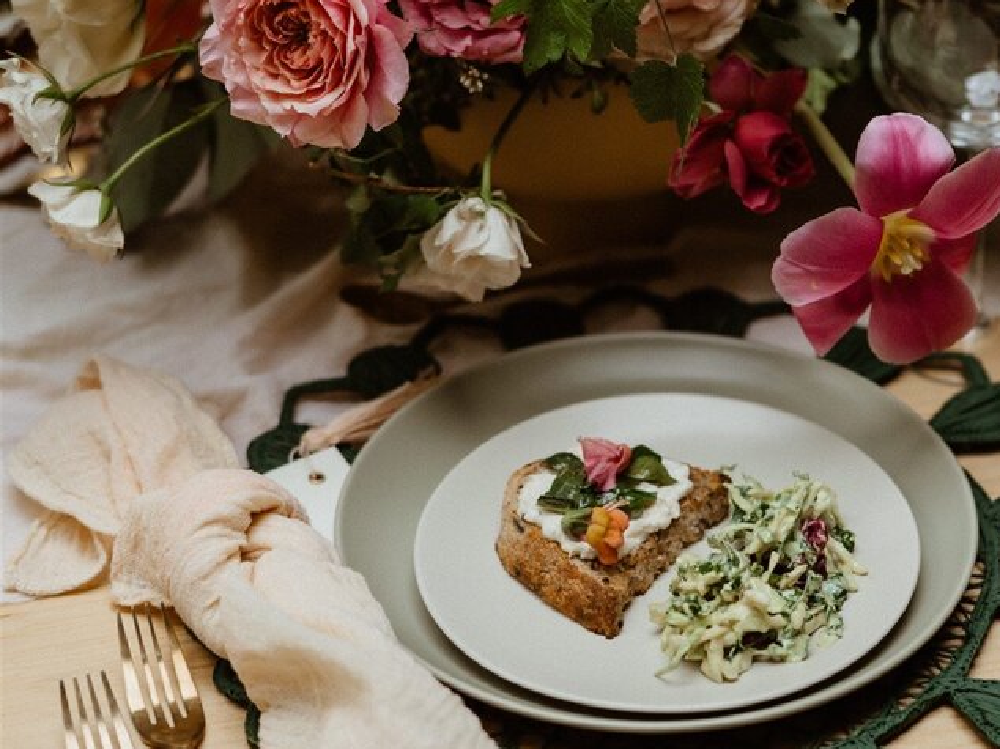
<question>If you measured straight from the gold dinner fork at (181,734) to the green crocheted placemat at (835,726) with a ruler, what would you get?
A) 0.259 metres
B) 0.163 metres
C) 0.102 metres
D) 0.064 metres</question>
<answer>A</answer>
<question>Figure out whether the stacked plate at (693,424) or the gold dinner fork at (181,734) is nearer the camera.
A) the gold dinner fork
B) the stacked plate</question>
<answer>A</answer>
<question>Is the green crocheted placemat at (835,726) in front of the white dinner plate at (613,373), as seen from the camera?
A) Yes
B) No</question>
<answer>A</answer>
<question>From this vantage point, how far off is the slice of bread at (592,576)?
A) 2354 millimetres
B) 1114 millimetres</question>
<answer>B</answer>
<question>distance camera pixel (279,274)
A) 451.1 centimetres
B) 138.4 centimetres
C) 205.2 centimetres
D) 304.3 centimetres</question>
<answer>B</answer>
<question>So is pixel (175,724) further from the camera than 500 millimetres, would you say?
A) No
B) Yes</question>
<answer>B</answer>
